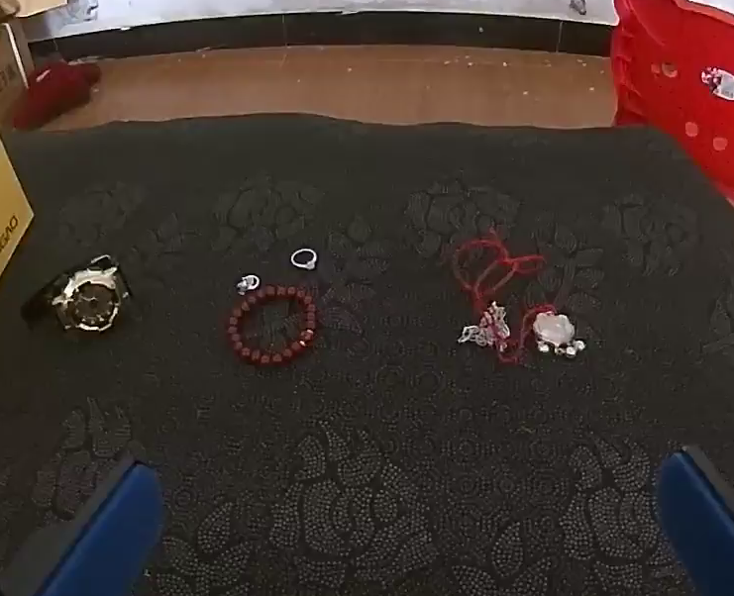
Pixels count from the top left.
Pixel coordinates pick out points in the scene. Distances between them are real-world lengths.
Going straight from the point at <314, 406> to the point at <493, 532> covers 13.7 centimetres.
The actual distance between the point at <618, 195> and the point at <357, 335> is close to 27.4 centimetres.
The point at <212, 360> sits 40.9 centimetres from the camera.
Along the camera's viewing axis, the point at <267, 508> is 33.8 centimetres out.
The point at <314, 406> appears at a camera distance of 38.2 centimetres.
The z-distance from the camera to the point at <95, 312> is 41.7 centimetres.
